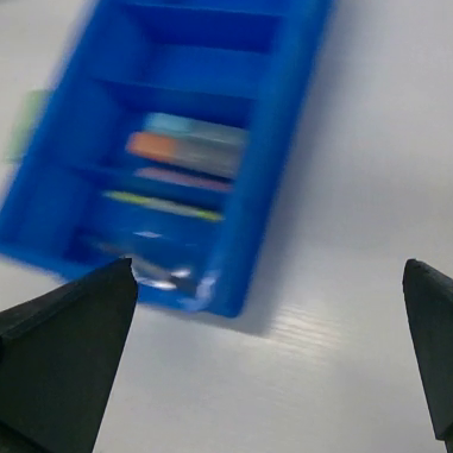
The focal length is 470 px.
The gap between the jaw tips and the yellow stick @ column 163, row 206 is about 27.8 cm.
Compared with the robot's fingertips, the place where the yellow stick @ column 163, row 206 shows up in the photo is higher.
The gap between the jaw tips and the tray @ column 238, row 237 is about 19.4 cm.
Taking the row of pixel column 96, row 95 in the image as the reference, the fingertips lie below it.
